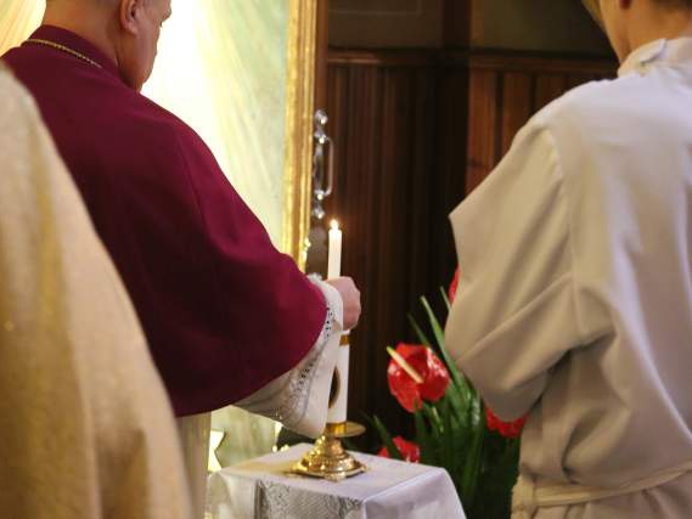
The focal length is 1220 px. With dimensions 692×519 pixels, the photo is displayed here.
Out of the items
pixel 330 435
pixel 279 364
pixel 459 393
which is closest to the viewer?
pixel 279 364

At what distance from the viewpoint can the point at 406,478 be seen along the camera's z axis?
8.18 feet

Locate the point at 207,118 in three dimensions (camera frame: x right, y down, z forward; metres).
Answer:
(-0.39, -0.39, 3.40)

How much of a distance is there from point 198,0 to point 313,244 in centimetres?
75

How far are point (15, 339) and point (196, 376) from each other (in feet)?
3.77

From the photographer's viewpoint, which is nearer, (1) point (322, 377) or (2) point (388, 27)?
(1) point (322, 377)

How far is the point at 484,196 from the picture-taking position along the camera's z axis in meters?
1.74

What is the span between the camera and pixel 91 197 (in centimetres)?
183

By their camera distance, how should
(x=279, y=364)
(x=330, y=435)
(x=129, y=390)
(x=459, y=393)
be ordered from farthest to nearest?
1. (x=459, y=393)
2. (x=330, y=435)
3. (x=279, y=364)
4. (x=129, y=390)

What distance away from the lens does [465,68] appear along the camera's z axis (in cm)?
477

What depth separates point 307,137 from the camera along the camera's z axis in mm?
3422

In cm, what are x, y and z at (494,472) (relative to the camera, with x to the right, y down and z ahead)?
(39, 56, 318)

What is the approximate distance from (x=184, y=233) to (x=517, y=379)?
0.57 metres

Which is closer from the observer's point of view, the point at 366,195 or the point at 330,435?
the point at 330,435

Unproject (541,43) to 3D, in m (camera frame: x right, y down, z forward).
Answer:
(0.78, -0.87, 4.87)

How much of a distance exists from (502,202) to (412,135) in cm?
326

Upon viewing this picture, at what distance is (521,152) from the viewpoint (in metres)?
1.70

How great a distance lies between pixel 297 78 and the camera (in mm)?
3375

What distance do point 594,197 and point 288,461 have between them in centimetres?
123

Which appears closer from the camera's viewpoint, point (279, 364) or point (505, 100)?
point (279, 364)

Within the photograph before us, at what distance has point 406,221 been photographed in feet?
16.4

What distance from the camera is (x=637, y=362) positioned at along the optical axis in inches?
62.3

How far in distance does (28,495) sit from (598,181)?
40.2 inches
